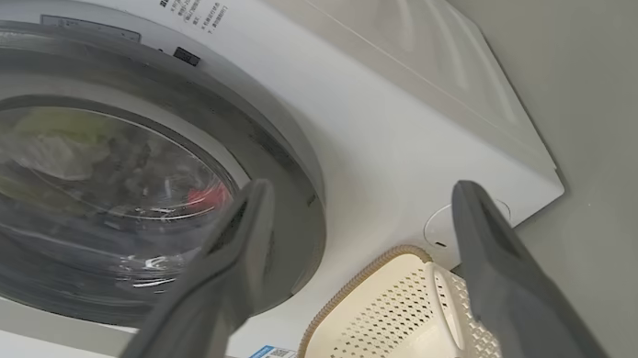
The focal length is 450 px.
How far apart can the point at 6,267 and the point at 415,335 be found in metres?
0.53

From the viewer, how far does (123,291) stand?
0.61m

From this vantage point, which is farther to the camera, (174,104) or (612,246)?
(612,246)

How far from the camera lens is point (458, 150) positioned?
44.9 centimetres

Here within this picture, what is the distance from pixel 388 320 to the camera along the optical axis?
25.50 inches

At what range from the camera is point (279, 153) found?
1.270ft

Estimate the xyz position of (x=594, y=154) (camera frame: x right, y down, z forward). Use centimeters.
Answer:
(32.2, -2.7, 50.7)

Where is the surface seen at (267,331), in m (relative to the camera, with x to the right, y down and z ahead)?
(-0.078, 0.231, 0.723)

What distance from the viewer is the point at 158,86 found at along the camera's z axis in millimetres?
335

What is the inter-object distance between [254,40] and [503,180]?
30.7 centimetres

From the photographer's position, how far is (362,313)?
2.104ft

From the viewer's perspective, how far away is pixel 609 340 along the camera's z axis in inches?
16.99

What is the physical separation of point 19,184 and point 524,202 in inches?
22.86

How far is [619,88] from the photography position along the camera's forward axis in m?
0.51

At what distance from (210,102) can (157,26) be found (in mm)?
76

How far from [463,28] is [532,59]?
0.12m

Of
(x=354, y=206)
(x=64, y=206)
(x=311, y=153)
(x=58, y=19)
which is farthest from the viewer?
(x=64, y=206)

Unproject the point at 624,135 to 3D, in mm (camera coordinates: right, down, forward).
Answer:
(345, -47, 482)

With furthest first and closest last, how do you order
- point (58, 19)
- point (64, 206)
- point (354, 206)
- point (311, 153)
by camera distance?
point (64, 206) → point (354, 206) → point (311, 153) → point (58, 19)

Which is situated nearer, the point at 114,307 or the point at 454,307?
the point at 454,307

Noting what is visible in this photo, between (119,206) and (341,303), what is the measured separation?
0.32 metres

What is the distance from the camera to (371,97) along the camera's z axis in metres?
0.40

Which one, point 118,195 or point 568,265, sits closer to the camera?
point 568,265
